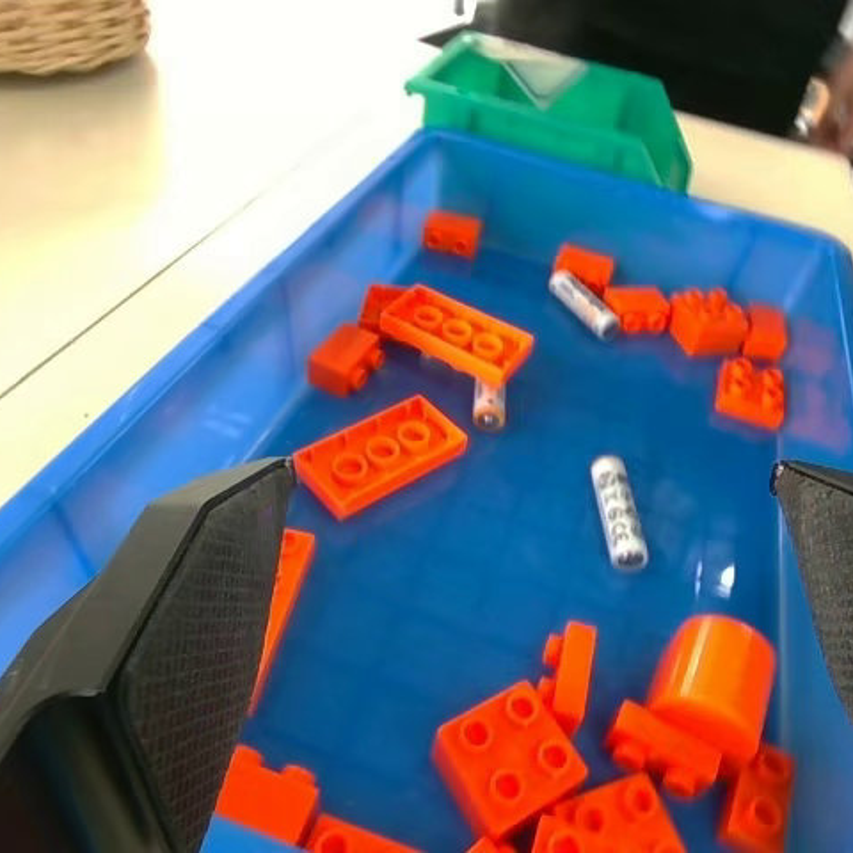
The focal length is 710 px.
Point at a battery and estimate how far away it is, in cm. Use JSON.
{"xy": [626, 546], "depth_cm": 24.2}
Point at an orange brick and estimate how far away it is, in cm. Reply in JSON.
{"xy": [509, 763], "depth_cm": 18.0}
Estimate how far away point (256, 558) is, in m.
0.09
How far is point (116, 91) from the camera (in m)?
0.46
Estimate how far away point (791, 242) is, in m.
0.35
